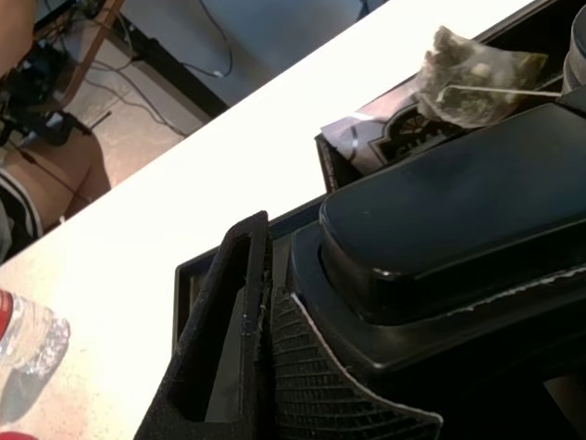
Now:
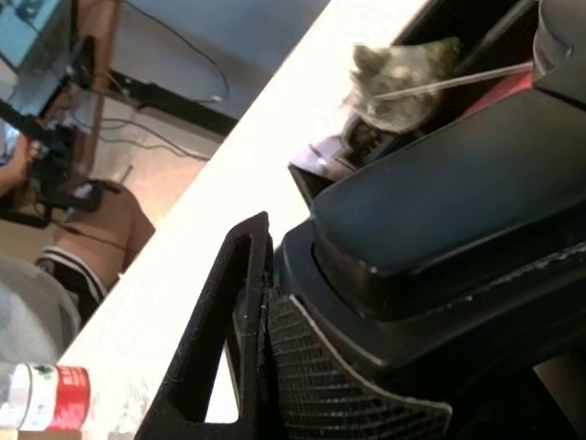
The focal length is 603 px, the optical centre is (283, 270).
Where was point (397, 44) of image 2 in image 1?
[481, 42]
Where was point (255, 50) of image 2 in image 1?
[263, 43]
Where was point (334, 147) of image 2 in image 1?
[374, 133]
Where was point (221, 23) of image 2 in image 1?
[239, 6]
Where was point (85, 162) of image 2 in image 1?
[66, 92]
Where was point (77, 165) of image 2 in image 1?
[57, 92]
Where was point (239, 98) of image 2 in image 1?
[234, 84]
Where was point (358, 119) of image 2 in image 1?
[413, 109]
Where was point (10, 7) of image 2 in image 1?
out of view
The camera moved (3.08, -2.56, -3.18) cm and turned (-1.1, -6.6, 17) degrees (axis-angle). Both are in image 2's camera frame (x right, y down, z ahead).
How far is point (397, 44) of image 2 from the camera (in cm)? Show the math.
Match in image 1: (481, 42)
Lens distortion: small
With the camera's turn undone = (481, 42) rotated by (1.1, 6.6, -17) degrees = (480, -41)
Parallax in y = -41 - 44 = -85 px
Pixels from centre = -41 - 270 = -311 px
Depth = (focal length * move down - pixels from centre * move ahead) / parallax = (603 * (-2.56) - (-311) * (-3.18)) / (-85) = (-1543.68 - 988.98) / (-85) = -2532.66 / (-85) = 29.8 cm
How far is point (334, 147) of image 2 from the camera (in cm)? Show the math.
Match in image 1: (374, 133)
Lens distortion: small
With the camera's turn undone = (374, 133) rotated by (1.1, 6.6, -17) degrees = (399, 86)
Parallax in x = 399 - 334 = 65 px
Pixels from centre = 399 - 283 = 116 px
Depth = (focal length * move right - pixels from centre * move ahead) / parallax = (603 * 3.08 - 116 * (-3.18)) / 65 = (1857.24 - (-368.88)) / 65 = 2226.12 / 65 = 34.2 cm
